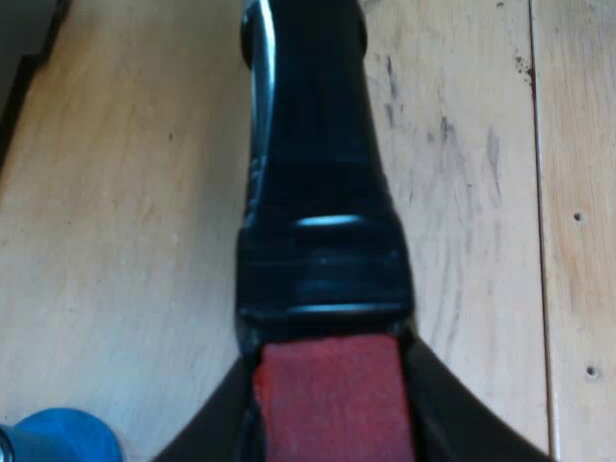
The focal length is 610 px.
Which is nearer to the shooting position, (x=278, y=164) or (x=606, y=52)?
(x=278, y=164)

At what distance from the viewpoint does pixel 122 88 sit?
30.9 centimetres

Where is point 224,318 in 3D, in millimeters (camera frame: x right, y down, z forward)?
(-35, 37, 255)

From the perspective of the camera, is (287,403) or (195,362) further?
(195,362)

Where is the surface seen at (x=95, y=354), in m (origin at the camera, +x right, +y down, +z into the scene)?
(-0.087, 0.051, 0.250)

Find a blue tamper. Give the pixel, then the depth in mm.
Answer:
(63, 444), 211 mm

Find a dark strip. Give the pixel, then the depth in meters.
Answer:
(13, 101), 0.298 meters

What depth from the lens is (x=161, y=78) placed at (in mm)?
312

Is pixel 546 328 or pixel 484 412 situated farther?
pixel 546 328

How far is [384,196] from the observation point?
9.9cm

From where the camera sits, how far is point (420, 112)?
30.0 cm

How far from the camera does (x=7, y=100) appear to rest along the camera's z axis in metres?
0.279

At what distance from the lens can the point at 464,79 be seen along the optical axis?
1.010ft

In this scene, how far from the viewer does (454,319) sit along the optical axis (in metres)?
0.253

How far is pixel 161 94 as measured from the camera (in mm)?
307

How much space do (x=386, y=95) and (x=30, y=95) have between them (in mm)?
177

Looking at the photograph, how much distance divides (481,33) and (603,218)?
0.116 metres

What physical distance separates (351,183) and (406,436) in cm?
4.0

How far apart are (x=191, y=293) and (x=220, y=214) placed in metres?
0.039

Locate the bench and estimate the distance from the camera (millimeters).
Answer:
[123,252], 270 millimeters

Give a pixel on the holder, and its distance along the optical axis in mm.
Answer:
[319,191], 98 mm
